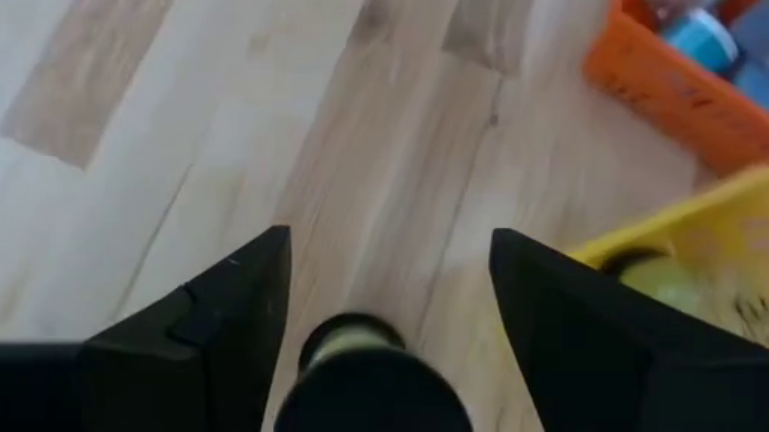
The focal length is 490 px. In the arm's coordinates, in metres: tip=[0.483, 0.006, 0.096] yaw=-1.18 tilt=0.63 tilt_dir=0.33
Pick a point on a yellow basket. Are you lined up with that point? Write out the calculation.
Yellow basket: at (733, 234)
Where the gripper would land, going straight down: (360, 273)
Error right in the picture ≈ 0.137 m
Error up in the picture ≈ 0.013 m
Picture right, in the arm's axes = (cos(yaw), sin(yaw)) = (cos(-1.18), sin(-1.18)) = (0.381, -0.925)
Picture up, in the arm's axes = (-sin(yaw), cos(yaw)) = (0.925, 0.381)
Move = error right × picture right + error up × picture up = 0.137 × (0.381, -0.925) + 0.013 × (0.925, 0.381) = (0.064, -0.122) m
New position = tip + move = (0.483, 0.006) + (0.064, -0.122) = (0.547, -0.116) m
Length of the move = √(0.064² + (-0.122)²) = 0.138 m
Lined up (within 0.02 m)? 0.138 ≥ 0.02, so no
